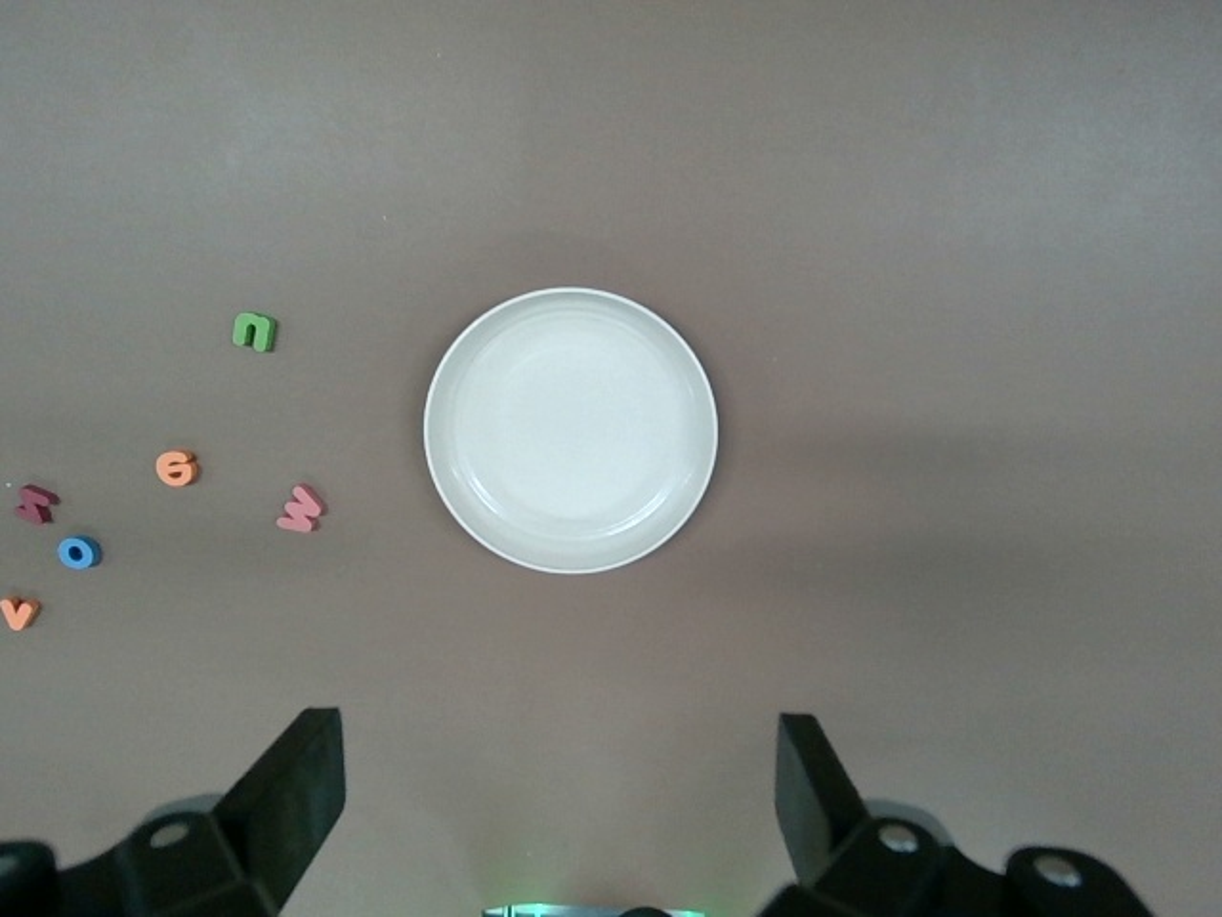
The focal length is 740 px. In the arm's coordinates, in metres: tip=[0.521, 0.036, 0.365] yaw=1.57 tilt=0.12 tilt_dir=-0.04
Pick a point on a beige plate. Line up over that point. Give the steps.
Beige plate: at (571, 428)
Where the gripper would land: (597, 423)
Gap right in the picture ≈ -0.018 m
Gap up in the picture ≈ -0.004 m
Picture right, in the arm's axes = (cos(yaw), sin(yaw)) = (cos(1.57), sin(1.57)) = (0.001, 1.000)
Picture up, in the arm's axes = (-sin(yaw), cos(yaw)) = (-1.000, 0.001)
Move = gap right * picture right + gap up * picture up = -0.018 * (0.001, 1.000) + (-0.004) * (-1.000, 0.001) = (0.004, -0.018) m
New position = tip + move = (0.521, 0.036) + (0.004, -0.018) = (0.525, 0.018) m
Distance to move = sqrt(0.004^2 + (-0.018)^2) = 0.018 m
Already lined up (within 0.02 m)? 0.018 < 0.02, so yes
